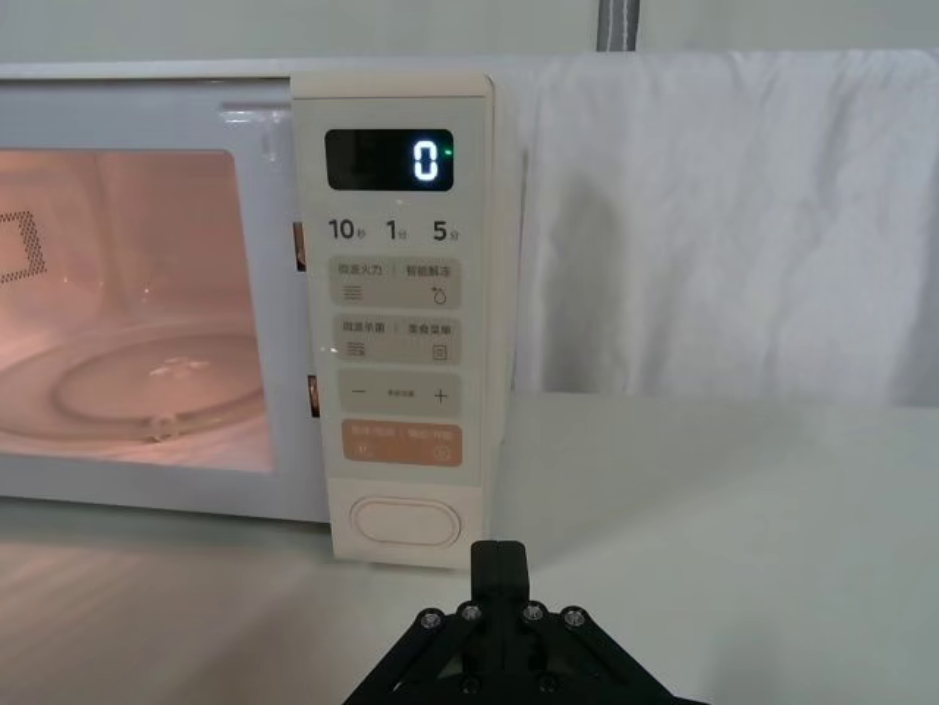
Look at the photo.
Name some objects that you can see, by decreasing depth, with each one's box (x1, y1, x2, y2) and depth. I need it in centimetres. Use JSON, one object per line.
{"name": "white curtain", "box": [515, 51, 939, 405], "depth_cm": 55.4}
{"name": "glass turntable plate", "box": [0, 323, 264, 442], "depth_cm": 44.3}
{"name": "white microwave oven", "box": [0, 63, 522, 565], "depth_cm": 26.0}

